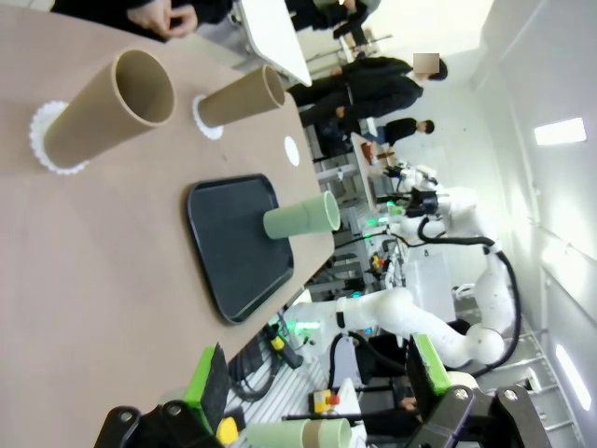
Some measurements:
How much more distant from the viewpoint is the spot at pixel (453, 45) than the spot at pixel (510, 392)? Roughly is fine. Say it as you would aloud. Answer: Three hundred forty-two centimetres
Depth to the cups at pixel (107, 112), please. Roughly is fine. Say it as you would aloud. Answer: Twenty-six centimetres
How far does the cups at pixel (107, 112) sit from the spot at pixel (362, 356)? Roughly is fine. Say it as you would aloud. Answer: Two hundred fifty-nine centimetres
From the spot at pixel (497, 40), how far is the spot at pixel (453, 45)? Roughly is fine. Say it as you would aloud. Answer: Sixty-one centimetres
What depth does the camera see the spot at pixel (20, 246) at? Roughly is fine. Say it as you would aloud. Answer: Twenty-seven centimetres
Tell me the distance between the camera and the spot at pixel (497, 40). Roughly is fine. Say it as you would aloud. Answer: Three hundred four centimetres
